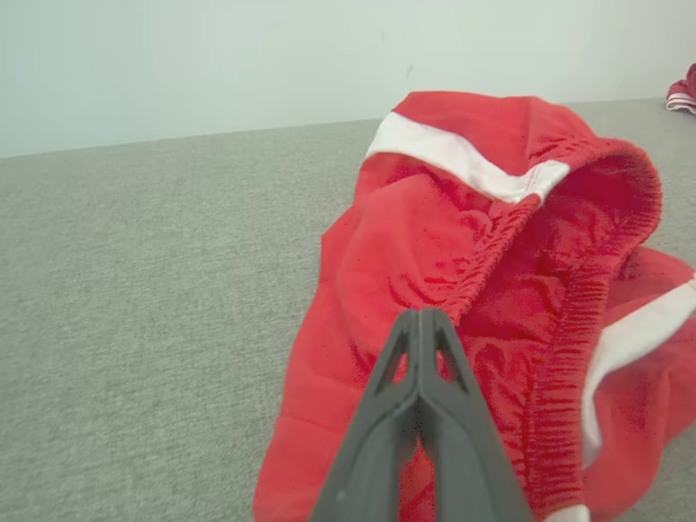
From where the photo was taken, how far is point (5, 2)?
452mm

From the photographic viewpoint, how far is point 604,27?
0.579m

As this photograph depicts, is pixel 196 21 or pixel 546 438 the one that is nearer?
pixel 546 438

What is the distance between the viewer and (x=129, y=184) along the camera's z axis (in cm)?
30.4

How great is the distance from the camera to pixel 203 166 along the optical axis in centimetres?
32.3

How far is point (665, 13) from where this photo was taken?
0.585 meters

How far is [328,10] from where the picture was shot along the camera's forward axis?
1.671 ft

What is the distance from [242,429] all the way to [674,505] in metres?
0.153

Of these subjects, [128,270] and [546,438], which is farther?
[128,270]

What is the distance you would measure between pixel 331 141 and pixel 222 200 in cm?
10.8

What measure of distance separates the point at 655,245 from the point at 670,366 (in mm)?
106

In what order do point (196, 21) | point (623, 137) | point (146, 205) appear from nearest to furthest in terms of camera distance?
point (146, 205) → point (623, 137) → point (196, 21)

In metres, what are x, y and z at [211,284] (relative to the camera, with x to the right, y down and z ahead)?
(-0.061, 0.011, 0.220)

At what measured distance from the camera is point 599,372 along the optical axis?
139mm

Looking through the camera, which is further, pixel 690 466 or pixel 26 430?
pixel 26 430

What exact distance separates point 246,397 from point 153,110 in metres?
0.438

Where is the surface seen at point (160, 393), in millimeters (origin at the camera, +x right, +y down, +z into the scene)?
(-69, 49, 175)

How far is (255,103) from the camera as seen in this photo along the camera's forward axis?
54.2cm

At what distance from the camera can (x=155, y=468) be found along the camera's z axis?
15.4cm

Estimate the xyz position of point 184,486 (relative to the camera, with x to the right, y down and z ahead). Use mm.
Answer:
(-53, 73, 149)

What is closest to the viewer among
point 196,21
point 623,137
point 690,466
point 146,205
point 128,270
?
point 690,466

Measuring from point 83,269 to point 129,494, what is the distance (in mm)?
123

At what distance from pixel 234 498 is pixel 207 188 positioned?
0.648 feet
